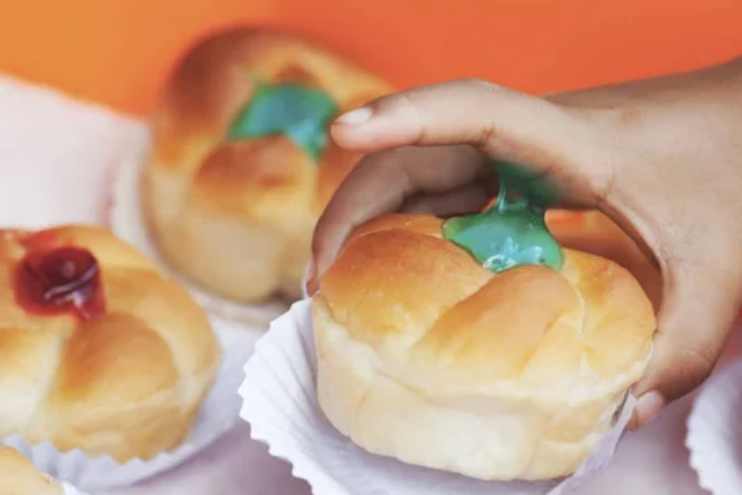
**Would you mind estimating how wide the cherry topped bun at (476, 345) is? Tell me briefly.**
64 millimetres or so.

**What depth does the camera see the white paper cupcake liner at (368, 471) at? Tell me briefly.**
Depth: 389 millimetres.

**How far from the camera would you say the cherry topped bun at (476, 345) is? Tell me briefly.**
Close to 366 millimetres.

